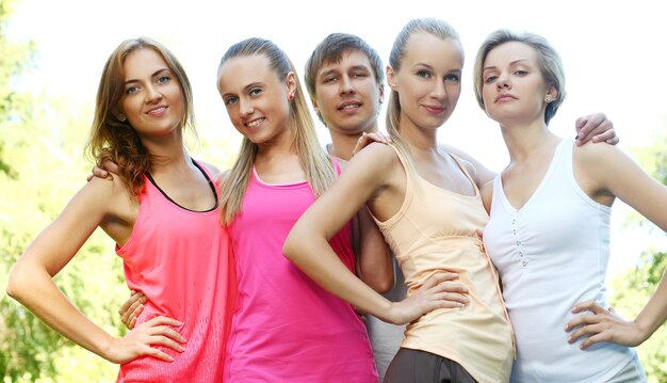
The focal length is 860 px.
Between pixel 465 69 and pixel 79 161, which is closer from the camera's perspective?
pixel 465 69

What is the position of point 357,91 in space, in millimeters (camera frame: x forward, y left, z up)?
(3072, -86, 359)

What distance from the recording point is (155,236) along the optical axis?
268 cm

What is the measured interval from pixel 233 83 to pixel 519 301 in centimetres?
113

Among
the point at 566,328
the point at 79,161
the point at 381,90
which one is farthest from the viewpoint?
the point at 79,161

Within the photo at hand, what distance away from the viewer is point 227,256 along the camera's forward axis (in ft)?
9.07

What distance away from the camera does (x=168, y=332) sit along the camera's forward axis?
2.64 m

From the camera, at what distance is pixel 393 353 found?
2.82 metres

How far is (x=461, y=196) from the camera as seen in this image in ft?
8.75

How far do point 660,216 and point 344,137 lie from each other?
1.14 meters

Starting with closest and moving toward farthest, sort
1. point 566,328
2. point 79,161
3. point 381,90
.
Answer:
point 566,328 → point 381,90 → point 79,161

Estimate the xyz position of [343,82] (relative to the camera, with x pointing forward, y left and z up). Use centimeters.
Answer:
(308, -4, 39)

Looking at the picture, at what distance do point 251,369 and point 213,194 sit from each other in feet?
2.12

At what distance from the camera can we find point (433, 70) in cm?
273

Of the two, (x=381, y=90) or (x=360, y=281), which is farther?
(x=381, y=90)

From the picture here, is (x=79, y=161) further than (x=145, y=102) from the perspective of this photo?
Yes

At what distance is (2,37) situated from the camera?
1088 centimetres

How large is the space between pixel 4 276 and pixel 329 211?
8.05 meters

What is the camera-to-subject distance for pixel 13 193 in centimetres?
1005

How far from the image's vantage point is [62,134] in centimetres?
1034

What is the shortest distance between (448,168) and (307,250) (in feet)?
1.99

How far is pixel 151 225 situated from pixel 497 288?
1.09m

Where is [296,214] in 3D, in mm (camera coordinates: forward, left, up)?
(2648, 114, -72)
